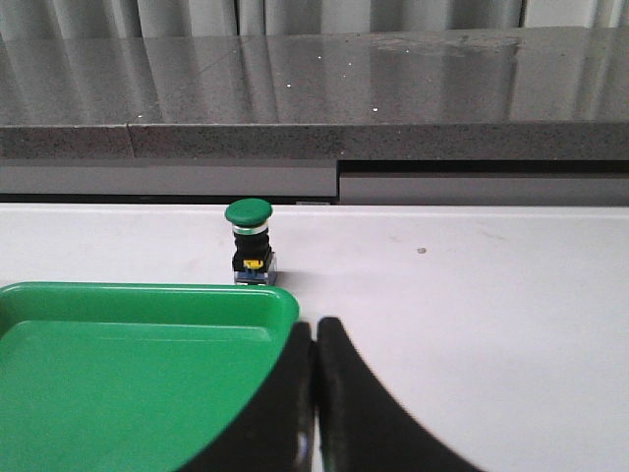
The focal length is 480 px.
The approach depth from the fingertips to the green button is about 26.5 centimeters.
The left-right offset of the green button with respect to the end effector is 5.4 centimeters left.
